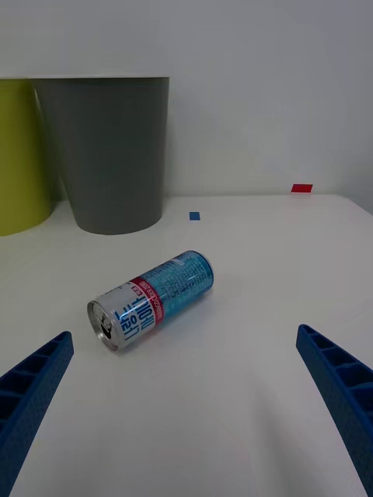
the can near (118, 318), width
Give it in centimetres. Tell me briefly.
The can near (118, 318) is approximately 5.0 cm in width.
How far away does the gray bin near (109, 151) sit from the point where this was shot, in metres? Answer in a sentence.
In camera coordinates, the gray bin near (109, 151) has a depth of 0.426 m.
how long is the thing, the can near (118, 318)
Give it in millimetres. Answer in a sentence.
Measured end to end, the can near (118, 318) is approximately 139 mm.
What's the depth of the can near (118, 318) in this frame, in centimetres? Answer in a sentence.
The distance between the lens and the can near (118, 318) is 26.6 cm.
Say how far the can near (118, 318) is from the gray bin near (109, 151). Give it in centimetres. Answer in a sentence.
The vector from the can near (118, 318) to the gray bin near (109, 151) has a length of 25.9 cm.
